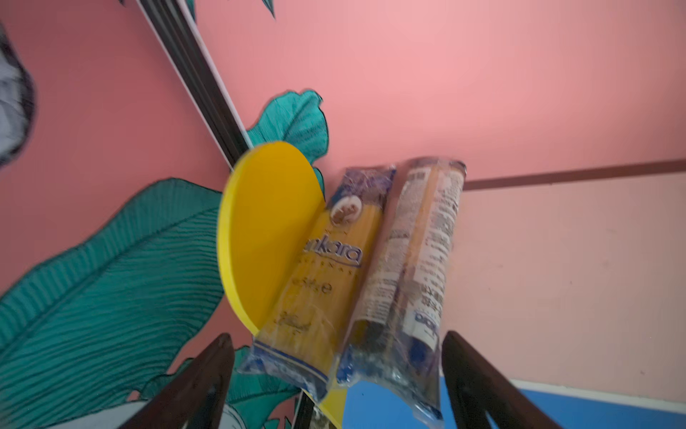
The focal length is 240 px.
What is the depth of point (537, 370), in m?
0.16
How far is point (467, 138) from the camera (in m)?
0.34
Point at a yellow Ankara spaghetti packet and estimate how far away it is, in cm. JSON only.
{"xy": [298, 340], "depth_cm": 18.9}
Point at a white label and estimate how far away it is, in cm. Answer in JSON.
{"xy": [422, 313], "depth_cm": 17.9}
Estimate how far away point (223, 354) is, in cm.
8.6
